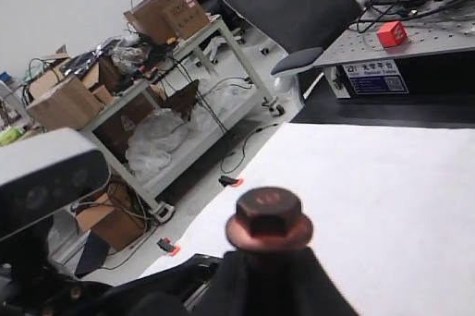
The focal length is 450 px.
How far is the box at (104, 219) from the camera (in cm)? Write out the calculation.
True span ~ 28.8 cm
Endpoints: (90, 207), (132, 241)
Apparent span = sqrt((132 - 90)**2 + (241 - 207)**2) = 54 px
Depth = focal length * true span / apparent span = 450 * 28.8 / 54 = 240.0 cm
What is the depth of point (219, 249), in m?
0.675
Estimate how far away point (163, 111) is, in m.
2.404
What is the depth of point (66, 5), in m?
3.054
